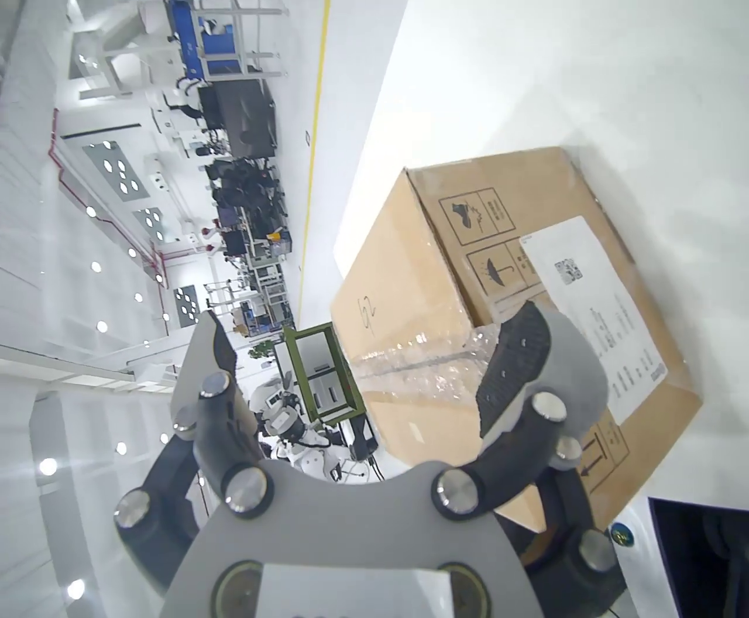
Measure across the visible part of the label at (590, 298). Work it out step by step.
True size ≈ 14.6 cm
Edge pixels: (552, 226), (644, 399)
Apparent size = √((644 − 552)² + (399 − 226)²) = 196 px
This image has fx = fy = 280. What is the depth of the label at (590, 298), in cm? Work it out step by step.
Depth = focal length × true size ÷ apparent size = 280 × 14.6 ÷ 196 = 20.9 cm
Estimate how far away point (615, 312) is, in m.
0.200
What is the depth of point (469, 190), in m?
0.198
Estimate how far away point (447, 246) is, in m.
0.180
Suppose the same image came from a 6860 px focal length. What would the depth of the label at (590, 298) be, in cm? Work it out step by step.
Depth = focal length × true size ÷ apparent size = 6860 × 14.6 ÷ 196 = 511.0 cm
